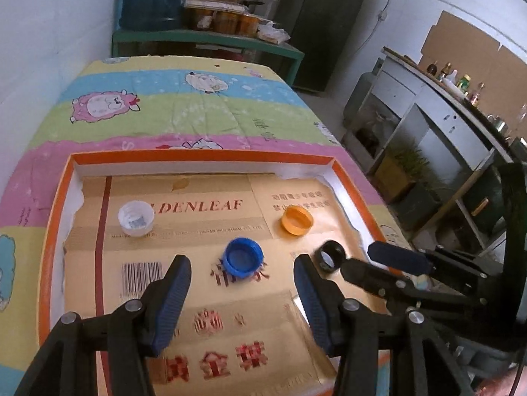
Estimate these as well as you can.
**Question:** Is the blue cap seen at (243, 255) too wide for the fingers, given they open to 2 inches? (Y/N)
**Answer:** N

**Question:** Is the orange cap seen at (298, 220) less than 2 inches wide? (Y/N)
**Answer:** Y

**Question:** What should the robot do to move the orange cap seen at (298, 220) to where the blue cap seen at (243, 255) is? Give the distances along the camera's left/right, up/down and forward/back.
**Answer:** left: 2.1 inches; down: 0.9 inches; back: 1.6 inches

